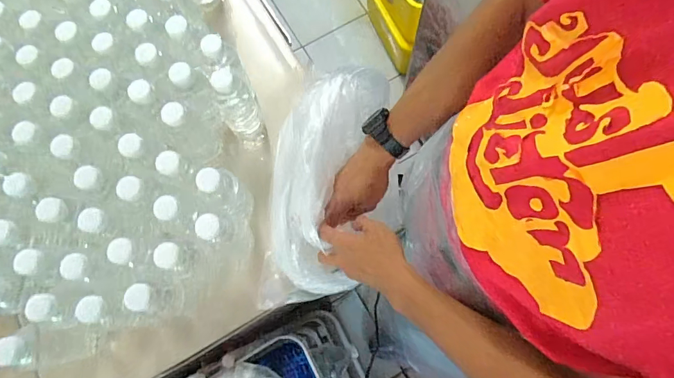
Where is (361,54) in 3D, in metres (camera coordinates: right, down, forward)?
(0.100, -0.557, 1.718)

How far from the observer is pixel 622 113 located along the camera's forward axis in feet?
0.739

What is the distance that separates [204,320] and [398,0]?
3.707 ft

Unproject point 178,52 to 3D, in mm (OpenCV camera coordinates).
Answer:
(-239, -206, 633)

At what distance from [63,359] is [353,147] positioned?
49.5 cm

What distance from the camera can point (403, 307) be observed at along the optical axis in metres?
0.473

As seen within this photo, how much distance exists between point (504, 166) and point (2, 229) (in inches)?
23.30

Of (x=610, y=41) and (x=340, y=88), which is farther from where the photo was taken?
(x=340, y=88)

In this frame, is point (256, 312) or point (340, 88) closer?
point (340, 88)

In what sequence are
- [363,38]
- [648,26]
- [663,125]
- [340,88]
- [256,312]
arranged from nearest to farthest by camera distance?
[663,125] < [648,26] < [340,88] < [256,312] < [363,38]

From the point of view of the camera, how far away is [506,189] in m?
0.312

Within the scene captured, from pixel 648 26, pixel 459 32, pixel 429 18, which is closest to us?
pixel 648 26

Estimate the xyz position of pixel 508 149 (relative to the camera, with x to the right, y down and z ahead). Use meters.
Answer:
(0.125, -0.029, 0.304)

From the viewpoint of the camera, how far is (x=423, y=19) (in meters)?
1.038

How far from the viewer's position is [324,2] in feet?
5.967

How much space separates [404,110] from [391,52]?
1236 mm

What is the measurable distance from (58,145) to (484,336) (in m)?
0.578

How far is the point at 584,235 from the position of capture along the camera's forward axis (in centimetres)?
25.2

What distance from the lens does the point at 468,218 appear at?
0.367 m

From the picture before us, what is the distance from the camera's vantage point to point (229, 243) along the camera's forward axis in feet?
2.177

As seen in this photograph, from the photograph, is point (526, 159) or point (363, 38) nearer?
point (526, 159)

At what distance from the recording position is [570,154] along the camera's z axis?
24.6 cm
